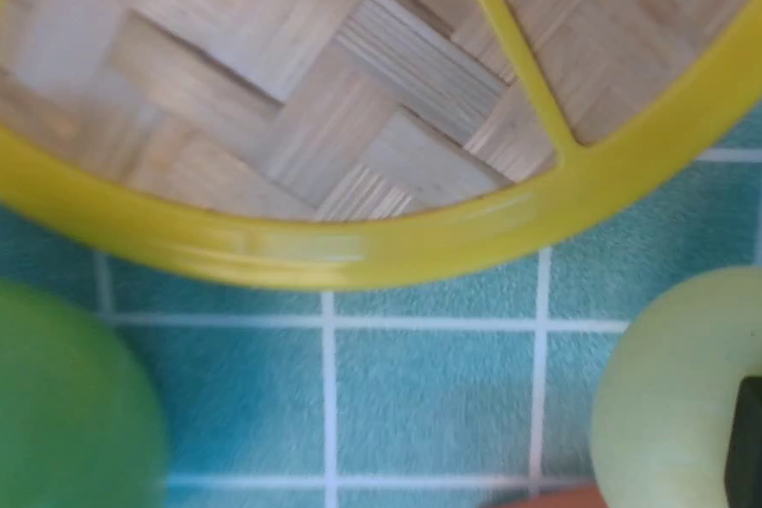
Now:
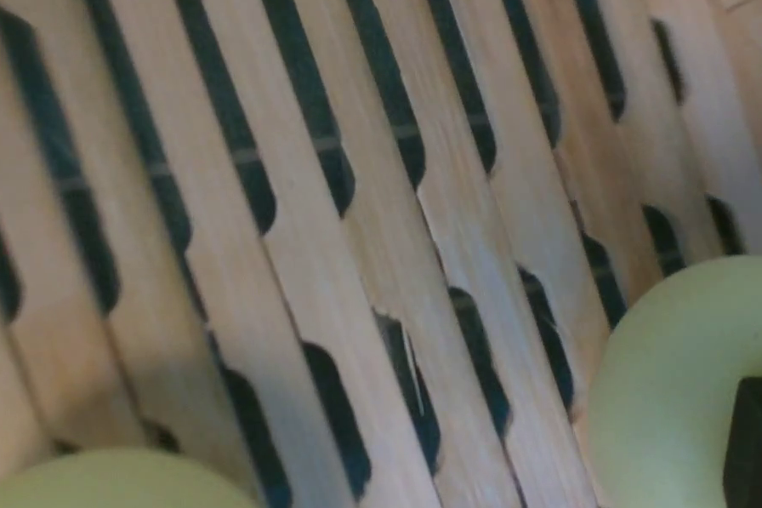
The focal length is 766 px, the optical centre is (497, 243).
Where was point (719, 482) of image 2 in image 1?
moved
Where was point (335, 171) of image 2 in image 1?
out of view
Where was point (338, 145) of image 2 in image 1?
out of view
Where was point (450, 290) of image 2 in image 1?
out of view
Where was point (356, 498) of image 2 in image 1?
out of view
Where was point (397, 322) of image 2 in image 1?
out of view
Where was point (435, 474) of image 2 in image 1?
out of view
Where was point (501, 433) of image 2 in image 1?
out of view
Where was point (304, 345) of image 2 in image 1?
out of view
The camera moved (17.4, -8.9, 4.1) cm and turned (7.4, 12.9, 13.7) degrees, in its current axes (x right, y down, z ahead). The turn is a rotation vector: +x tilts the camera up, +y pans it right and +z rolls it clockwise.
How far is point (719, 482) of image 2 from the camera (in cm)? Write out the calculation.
Same point in image 1: it moved, so can't triangulate
Depth ≈ 11.6 cm
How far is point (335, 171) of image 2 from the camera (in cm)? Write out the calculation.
Same point in image 1: out of view, so can't triangulate
Depth ≈ 14.4 cm
